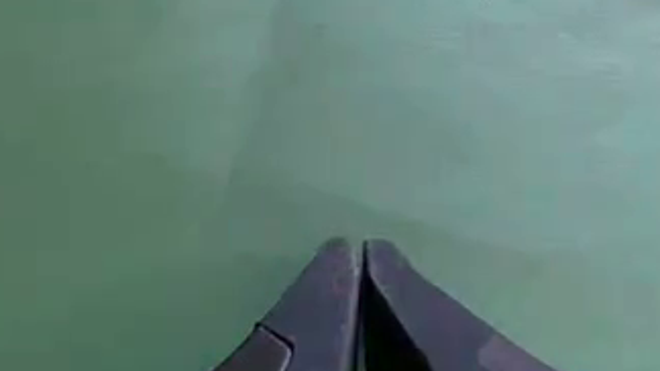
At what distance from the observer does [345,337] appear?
2.89 inches

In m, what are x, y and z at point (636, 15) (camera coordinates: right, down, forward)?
(0.055, -0.031, 0.121)

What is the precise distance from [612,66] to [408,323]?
0.068 meters

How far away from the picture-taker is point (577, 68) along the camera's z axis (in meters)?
0.118

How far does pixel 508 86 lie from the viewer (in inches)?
4.57

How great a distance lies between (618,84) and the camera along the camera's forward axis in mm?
117

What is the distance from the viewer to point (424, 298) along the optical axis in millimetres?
85

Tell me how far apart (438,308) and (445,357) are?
13mm

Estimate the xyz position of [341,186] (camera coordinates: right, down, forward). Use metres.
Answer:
(0.002, 0.000, 0.110)

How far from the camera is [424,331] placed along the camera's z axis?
7.6 centimetres

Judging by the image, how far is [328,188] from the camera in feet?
0.360

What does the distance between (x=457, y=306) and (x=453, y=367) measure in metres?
0.016

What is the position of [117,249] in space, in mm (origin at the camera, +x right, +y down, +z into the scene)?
(-34, 10, 105)

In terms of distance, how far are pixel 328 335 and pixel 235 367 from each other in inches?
0.48

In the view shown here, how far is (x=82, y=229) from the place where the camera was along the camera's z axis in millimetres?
105

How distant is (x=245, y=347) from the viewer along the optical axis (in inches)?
2.75
